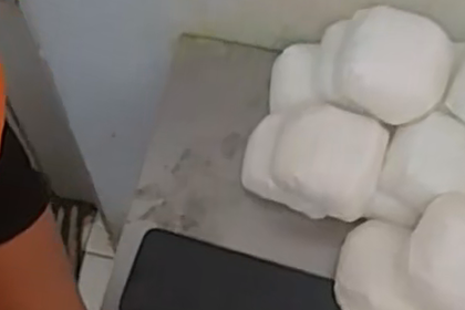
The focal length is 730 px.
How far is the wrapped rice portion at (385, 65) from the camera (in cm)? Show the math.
Endpoints: (340, 40), (447, 85)
True size ≈ 8.6 cm
Size in pixels = sqrt((447 - 340)^2 + (85 - 40)^2) = 116 px
Distance from the camera = focal length * true size / size in pixels = 730 * 8.6 / 116 = 54.1 cm
